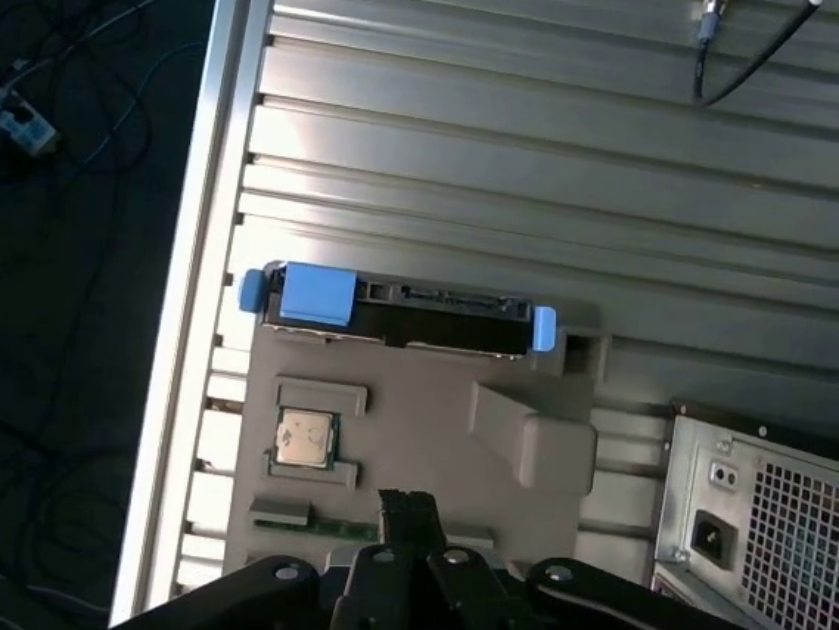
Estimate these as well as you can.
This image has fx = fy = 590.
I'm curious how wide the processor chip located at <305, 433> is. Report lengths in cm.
Best guess: 3.5 centimetres.
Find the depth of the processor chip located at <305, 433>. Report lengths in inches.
The processor chip located at <305, 433> sits about 14.0 inches away.
